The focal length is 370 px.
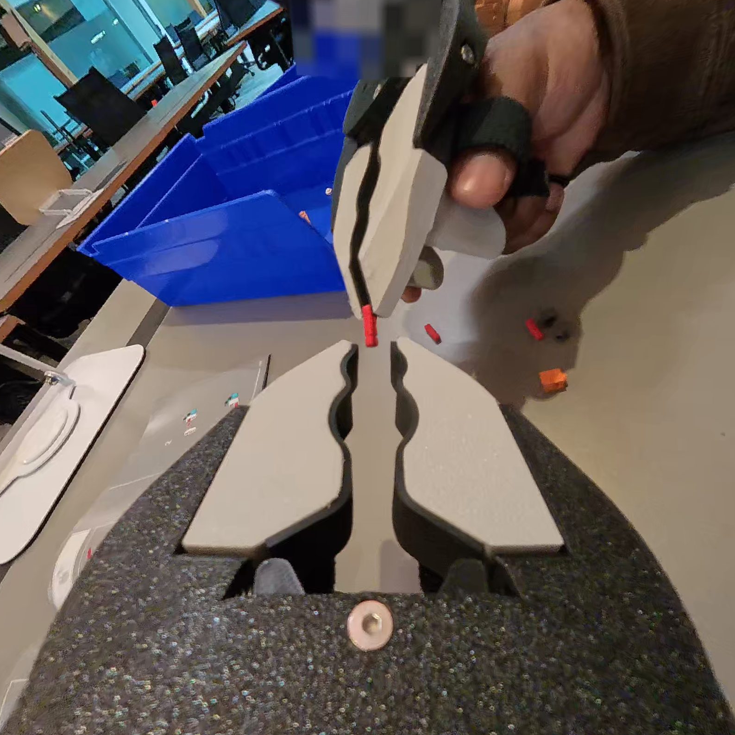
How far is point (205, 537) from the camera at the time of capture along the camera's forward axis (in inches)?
2.55

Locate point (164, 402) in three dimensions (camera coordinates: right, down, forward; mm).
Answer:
(-187, 32, 347)

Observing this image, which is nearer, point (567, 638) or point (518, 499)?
point (567, 638)

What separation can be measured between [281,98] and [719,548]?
48.6 centimetres

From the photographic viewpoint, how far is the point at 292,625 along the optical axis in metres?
0.050

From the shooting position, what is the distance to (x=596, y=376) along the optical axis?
0.186 meters

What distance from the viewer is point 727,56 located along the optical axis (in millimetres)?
177

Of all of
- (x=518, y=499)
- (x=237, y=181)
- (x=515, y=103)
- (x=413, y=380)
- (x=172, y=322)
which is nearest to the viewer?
(x=518, y=499)

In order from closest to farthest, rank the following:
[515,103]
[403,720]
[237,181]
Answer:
[403,720] → [515,103] → [237,181]

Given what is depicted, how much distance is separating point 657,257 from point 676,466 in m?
0.123

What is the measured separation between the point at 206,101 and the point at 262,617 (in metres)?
3.110

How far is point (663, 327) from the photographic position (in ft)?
0.606

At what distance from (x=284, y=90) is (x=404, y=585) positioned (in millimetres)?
452

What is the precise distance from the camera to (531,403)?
0.634 ft

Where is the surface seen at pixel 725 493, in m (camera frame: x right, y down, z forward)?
(0.137, 0.048, 0.140)

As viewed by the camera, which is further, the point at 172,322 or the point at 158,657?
the point at 172,322

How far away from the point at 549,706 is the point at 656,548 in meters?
0.136

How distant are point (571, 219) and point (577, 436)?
16.0 centimetres

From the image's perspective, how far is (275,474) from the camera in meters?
0.076

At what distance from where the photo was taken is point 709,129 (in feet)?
0.717

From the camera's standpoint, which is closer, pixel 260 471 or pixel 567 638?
pixel 567 638

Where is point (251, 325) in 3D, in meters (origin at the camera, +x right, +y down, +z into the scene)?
(-0.110, -0.040, 0.358)

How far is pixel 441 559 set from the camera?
7.0 centimetres
